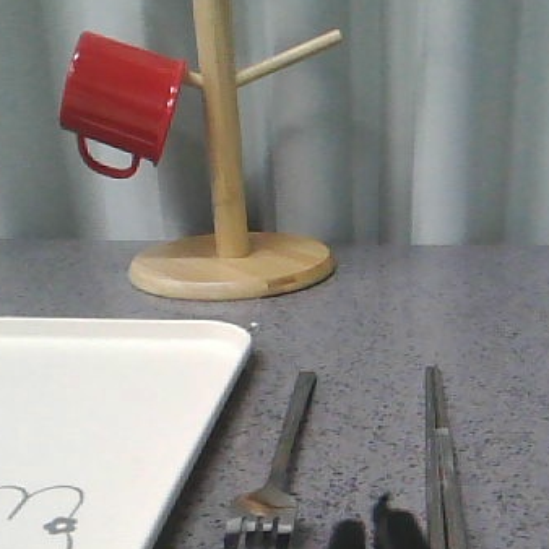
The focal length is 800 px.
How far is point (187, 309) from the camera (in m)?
0.52
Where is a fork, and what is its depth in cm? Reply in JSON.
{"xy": [262, 514], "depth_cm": 27.7}
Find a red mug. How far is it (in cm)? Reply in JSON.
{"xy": [122, 90], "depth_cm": 50.1}
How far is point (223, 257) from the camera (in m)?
0.59
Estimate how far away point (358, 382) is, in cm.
41.1
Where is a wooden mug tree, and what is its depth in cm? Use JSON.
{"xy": [237, 262], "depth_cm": 57.4}
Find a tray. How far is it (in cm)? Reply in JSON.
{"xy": [20, 449], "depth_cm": 34.8}
